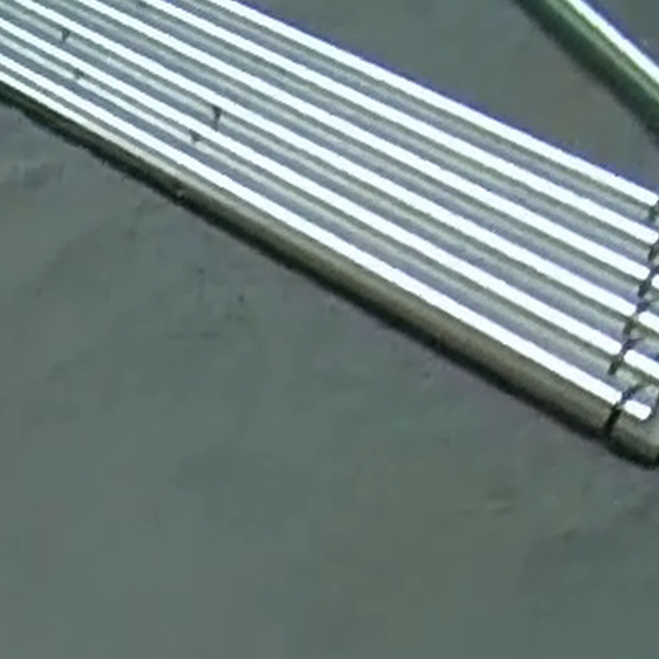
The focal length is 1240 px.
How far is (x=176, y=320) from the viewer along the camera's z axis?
0.198 m

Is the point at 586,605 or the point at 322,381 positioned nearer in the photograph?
the point at 586,605

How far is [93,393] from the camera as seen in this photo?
0.190 meters

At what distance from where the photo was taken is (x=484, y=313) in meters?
0.194

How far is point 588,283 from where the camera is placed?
195 mm

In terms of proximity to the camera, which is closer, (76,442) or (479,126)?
(76,442)

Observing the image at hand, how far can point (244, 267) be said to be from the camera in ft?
0.672

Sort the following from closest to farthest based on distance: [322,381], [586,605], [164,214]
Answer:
[586,605] → [322,381] → [164,214]

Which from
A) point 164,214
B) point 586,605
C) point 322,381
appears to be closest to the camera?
point 586,605

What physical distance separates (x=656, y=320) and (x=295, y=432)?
2.22 inches

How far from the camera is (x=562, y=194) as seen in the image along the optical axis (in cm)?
20.7

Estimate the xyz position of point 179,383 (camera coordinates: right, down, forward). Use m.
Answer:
(-0.023, 0.008, 0.191)

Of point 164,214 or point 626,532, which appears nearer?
point 626,532

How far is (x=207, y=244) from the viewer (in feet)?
0.683

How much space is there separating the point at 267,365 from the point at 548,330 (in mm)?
43

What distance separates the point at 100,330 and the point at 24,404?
18 millimetres

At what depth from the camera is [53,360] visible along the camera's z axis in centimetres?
19.3

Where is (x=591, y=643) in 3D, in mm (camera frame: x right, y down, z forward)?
(33, 40, 167)

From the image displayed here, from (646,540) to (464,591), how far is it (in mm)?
26

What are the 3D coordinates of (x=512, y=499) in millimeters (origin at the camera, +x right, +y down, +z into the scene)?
(25, 23, 178)

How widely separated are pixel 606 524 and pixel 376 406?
0.036 metres

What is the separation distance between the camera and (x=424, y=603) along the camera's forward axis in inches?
6.71
